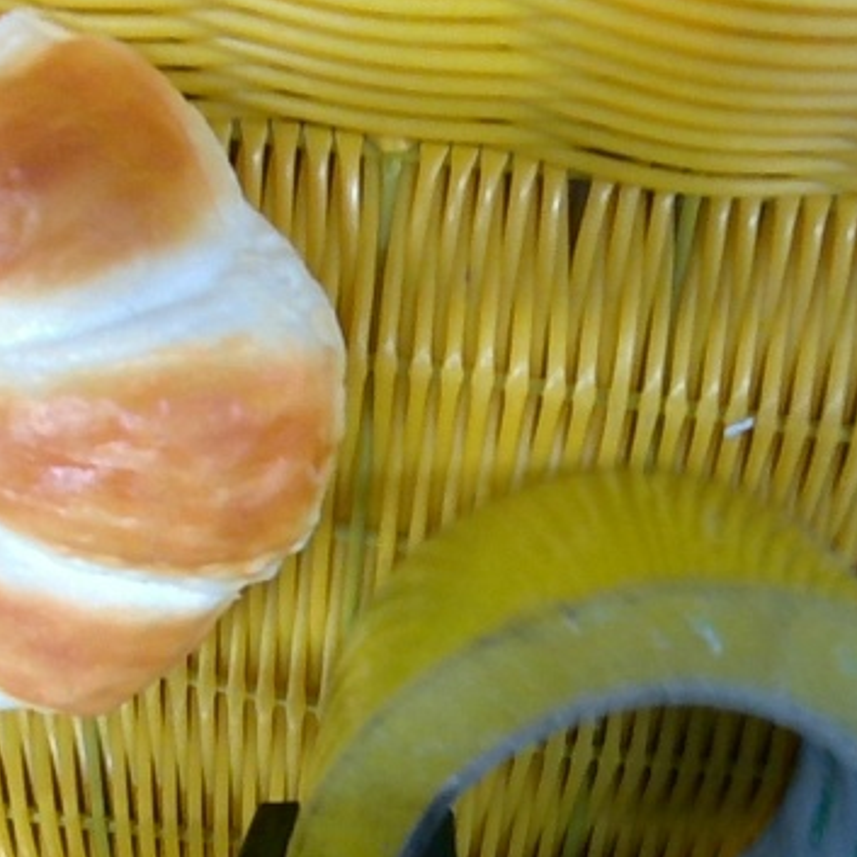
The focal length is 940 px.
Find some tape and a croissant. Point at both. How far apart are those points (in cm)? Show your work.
Tape: at (693, 605), depth ≈ 11.1 cm
Croissant: at (64, 362), depth ≈ 10.9 cm
Offset across the image ≈ 7.9 cm
Depth offset = 11.1 - 10.9 = 0.2 cm
Total distance = √(offset across the image² + depth offset²) = √(7.9² + 0.2²) = 7.9 cm
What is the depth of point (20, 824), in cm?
19.3
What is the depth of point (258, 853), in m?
0.142
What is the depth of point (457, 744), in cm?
12.0
